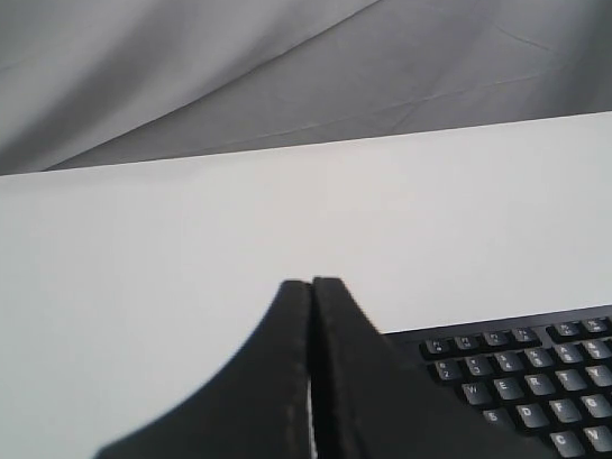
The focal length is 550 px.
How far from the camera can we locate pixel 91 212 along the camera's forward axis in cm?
54.4

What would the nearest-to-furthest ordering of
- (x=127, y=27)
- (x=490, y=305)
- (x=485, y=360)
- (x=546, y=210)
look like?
(x=485, y=360)
(x=490, y=305)
(x=546, y=210)
(x=127, y=27)

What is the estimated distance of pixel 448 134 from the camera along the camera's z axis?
2.101 feet

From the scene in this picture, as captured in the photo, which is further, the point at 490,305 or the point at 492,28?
the point at 492,28

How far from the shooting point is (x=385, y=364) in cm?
7.3

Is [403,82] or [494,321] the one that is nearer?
[494,321]

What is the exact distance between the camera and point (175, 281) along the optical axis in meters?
0.452

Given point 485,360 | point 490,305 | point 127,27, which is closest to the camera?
point 485,360

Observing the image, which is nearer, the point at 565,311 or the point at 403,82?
the point at 565,311

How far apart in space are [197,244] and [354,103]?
61.0 centimetres

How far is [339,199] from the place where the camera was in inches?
21.33

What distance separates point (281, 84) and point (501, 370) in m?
0.750

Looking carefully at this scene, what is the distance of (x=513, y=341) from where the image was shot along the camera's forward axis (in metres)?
0.345

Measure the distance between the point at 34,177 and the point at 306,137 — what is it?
0.536m

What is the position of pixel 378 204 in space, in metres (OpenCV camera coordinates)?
(0.070, -0.024, 0.530)

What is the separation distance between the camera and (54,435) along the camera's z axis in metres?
0.337

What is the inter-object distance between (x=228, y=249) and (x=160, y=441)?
1.408ft

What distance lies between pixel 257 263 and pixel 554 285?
9.13 inches

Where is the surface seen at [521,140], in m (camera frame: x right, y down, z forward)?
(0.242, -0.100, 0.617)

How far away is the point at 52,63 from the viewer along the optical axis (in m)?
0.869

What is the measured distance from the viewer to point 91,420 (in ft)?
1.133

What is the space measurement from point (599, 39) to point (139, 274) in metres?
0.939

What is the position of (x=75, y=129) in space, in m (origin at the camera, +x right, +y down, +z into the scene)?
(-0.394, -0.171, 0.944)
